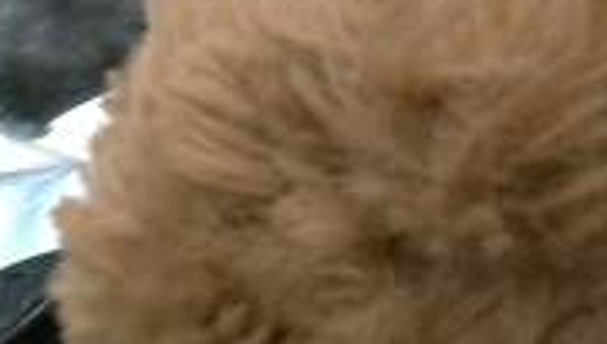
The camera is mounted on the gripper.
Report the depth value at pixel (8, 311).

The camera is 7.1 cm from pixel (8, 311).

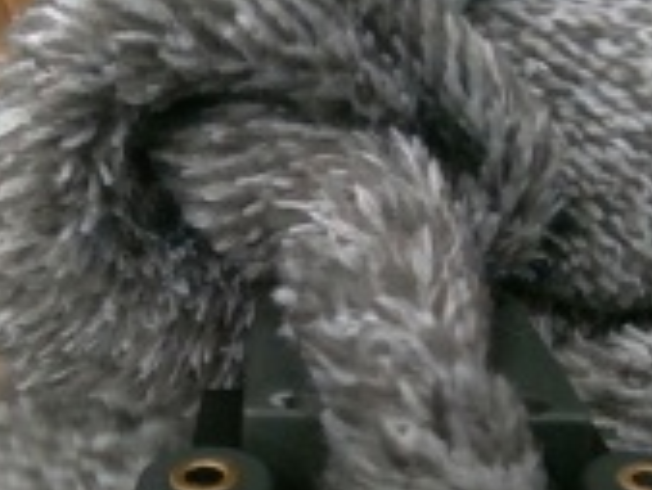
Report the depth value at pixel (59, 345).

The camera is 9.4 cm from pixel (59, 345).

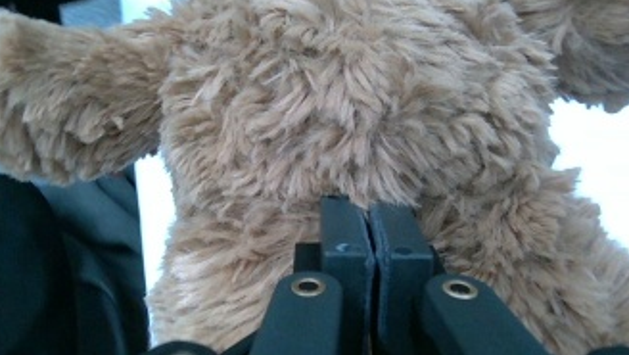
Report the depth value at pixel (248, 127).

The camera is 9.7 cm from pixel (248, 127).

